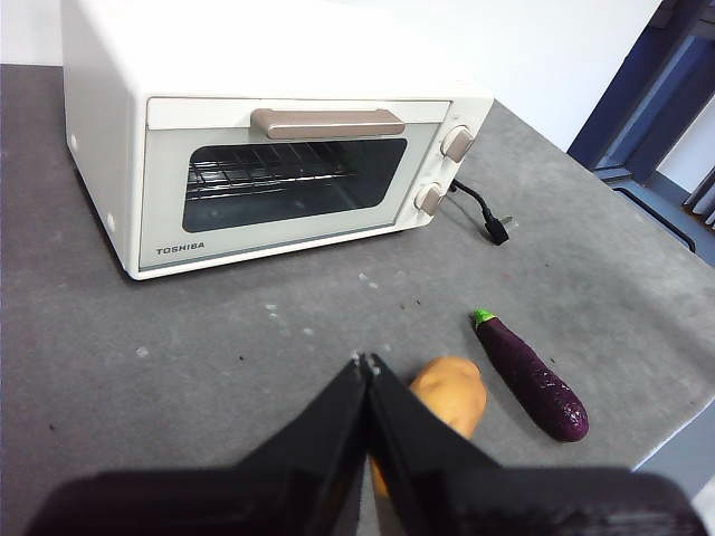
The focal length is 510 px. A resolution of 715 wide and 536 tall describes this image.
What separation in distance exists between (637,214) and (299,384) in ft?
2.624

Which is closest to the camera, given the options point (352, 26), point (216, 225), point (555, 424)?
point (216, 225)

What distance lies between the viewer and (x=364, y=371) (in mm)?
117

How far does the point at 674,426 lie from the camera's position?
569mm

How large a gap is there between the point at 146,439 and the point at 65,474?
53 mm

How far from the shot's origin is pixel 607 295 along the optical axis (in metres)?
0.722

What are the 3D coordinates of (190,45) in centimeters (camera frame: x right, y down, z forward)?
(-13.2, -16.9, 38.5)

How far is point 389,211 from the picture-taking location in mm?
587

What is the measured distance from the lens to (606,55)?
1435 millimetres

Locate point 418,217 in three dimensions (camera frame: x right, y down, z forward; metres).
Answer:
(0.064, -0.064, 0.622)

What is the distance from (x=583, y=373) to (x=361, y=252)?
291 mm

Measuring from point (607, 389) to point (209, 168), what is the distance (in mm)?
511

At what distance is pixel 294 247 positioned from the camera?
1.735 feet

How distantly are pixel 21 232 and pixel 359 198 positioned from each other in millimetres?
321

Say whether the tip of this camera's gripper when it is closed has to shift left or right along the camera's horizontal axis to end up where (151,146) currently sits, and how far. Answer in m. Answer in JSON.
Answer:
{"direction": "left", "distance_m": 0.149}

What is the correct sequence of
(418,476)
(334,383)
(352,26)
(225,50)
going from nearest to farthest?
(418,476)
(334,383)
(225,50)
(352,26)

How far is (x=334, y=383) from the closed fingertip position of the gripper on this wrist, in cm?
1.6

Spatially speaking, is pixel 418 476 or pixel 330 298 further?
pixel 330 298

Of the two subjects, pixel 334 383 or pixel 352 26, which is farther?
pixel 352 26

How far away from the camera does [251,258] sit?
0.539 meters

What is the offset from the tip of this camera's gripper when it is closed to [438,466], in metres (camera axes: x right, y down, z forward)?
(0.010, 0.001, -0.045)

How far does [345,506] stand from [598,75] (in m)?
1.667

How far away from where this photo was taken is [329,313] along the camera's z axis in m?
0.518

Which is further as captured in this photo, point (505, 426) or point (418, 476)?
point (505, 426)

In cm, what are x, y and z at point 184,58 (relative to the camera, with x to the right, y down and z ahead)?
(-13.0, -15.1, 36.6)

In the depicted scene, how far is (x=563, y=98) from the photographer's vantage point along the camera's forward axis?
148.3cm

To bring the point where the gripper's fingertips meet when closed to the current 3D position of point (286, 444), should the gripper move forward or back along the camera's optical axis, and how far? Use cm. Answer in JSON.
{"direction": "back", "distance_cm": 3.8}
